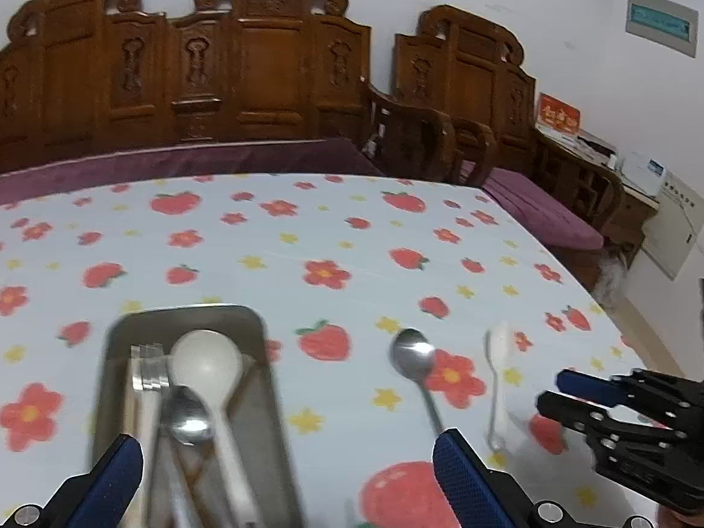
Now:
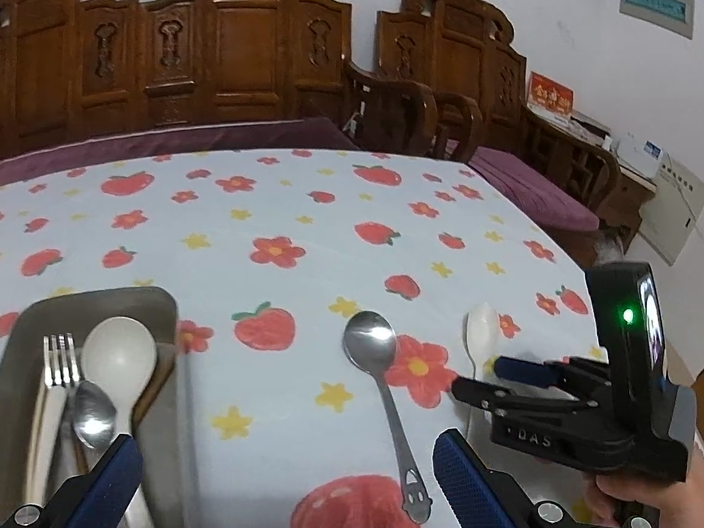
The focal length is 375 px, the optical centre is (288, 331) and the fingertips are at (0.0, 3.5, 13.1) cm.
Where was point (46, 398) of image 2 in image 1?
[139, 401]
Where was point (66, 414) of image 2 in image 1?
[162, 415]
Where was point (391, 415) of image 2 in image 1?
[432, 415]
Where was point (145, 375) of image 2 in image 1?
[231, 381]
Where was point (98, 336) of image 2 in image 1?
[184, 346]
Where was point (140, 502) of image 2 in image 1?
[241, 486]
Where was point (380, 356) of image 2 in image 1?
[422, 367]
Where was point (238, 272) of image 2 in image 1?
[294, 292]
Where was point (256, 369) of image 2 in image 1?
[322, 376]
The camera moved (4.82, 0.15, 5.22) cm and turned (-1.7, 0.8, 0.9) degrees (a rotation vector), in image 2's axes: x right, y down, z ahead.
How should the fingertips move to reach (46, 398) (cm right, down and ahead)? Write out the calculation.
Match in image 1: (139, 401)
Lens distortion: too large to triangulate
Depth ≈ 21.9 cm
Right of the camera ≈ -17.0 cm
Down from the camera ≈ 4.7 cm
From the fingertips = (right, down, depth) − fingertips = (-17.0, 4.7, 21.9) − (0.0, 3.5, 13.1) = (-17.0, 1.2, 8.8) cm
Between the fingers? no
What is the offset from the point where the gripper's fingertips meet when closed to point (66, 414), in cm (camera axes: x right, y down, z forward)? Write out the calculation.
Match in image 1: (162, 415)
Lens distortion: too large to triangulate
Depth ≈ 20.8 cm
Right of the camera ≈ -14.4 cm
Down from the camera ≈ 5.4 cm
From the fingertips = (right, down, depth) − fingertips = (-14.4, 5.4, 20.8) − (0.0, 3.5, 13.1) = (-14.4, 1.9, 7.7) cm
Between the fingers? no
